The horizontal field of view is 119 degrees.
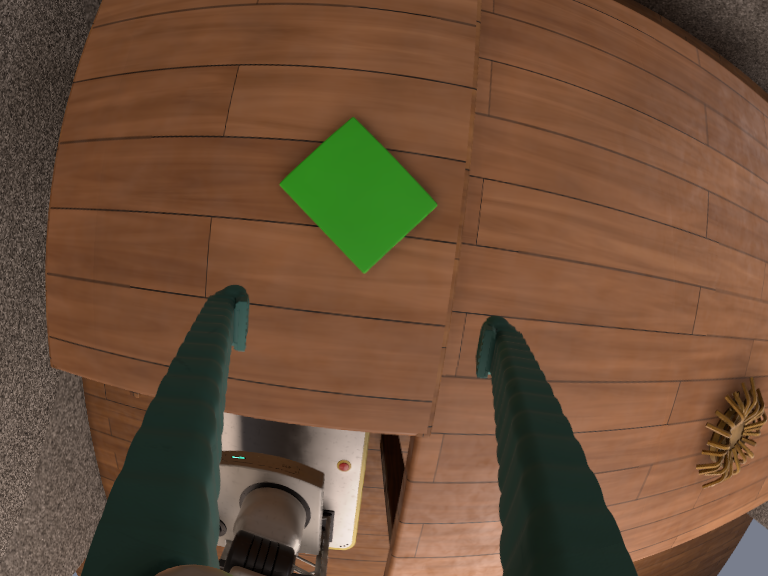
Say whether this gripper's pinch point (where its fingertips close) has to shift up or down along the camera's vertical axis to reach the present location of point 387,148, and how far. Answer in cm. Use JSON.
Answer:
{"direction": "up", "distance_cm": 21.3}

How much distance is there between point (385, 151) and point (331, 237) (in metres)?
0.129

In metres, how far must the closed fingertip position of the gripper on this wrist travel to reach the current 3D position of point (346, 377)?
0.209

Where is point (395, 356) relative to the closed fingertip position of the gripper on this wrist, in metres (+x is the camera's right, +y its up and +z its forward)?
(0.031, -0.058, 0.187)

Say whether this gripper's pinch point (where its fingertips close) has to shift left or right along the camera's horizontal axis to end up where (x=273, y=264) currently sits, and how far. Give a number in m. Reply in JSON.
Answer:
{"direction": "left", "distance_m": 0.127}

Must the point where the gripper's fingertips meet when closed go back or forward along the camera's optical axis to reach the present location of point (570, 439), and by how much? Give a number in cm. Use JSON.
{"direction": "back", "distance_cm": 19.6}

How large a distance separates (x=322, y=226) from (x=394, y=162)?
122mm

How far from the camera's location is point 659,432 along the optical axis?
65.4cm

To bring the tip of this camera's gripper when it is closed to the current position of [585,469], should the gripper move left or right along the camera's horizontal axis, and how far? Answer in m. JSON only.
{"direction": "right", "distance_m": 0.074}

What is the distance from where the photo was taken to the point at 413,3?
42.7 cm

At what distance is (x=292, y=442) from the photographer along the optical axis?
109.4cm

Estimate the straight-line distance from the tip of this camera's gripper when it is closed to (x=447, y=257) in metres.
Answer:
0.213

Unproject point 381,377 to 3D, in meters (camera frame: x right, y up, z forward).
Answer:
(-0.003, -0.121, 0.490)

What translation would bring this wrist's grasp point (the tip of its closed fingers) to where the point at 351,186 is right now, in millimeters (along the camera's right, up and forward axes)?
(-25, 160, 149)

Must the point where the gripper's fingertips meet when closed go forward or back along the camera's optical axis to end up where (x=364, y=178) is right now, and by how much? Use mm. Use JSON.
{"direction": "forward", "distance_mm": 148}

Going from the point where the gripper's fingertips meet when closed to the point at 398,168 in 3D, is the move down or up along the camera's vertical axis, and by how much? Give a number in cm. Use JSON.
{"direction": "up", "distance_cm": 18.4}

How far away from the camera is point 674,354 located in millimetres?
630

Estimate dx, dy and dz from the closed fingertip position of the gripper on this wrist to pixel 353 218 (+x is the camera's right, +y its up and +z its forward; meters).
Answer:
(-0.022, 0.120, 0.154)

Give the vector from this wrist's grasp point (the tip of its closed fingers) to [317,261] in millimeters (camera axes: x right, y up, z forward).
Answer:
(-69, 67, 166)

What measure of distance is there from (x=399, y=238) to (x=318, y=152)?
0.495 ft
